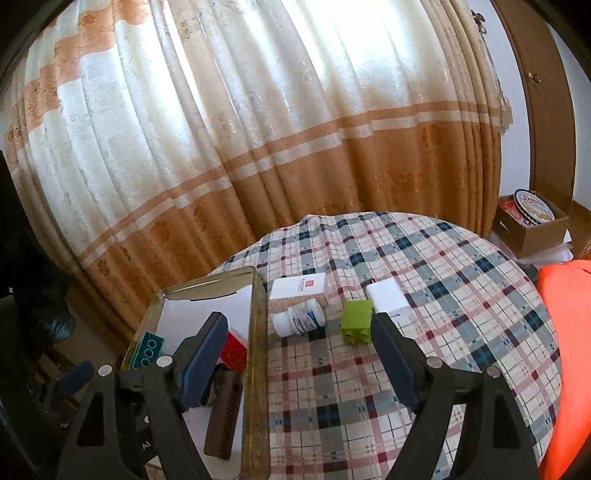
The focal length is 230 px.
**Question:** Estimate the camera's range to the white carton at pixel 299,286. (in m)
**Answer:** About 0.302 m.

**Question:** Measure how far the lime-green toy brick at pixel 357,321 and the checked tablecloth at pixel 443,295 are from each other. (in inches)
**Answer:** About 4.6 in.

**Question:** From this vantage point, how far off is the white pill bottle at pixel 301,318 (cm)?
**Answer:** About 24.8 cm.

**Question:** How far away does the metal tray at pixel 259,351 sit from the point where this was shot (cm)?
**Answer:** About 22.7 cm.

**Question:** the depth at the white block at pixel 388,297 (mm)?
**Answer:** About 240 mm.

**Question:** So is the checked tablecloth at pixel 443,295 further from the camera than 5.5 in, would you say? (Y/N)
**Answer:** Y.

